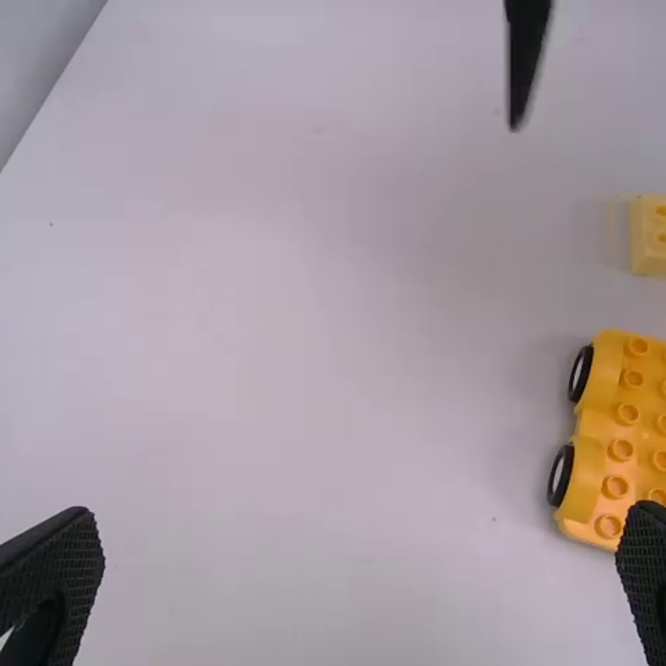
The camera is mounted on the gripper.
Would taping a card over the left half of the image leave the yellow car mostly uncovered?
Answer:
yes
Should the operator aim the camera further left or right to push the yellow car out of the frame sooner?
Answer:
left
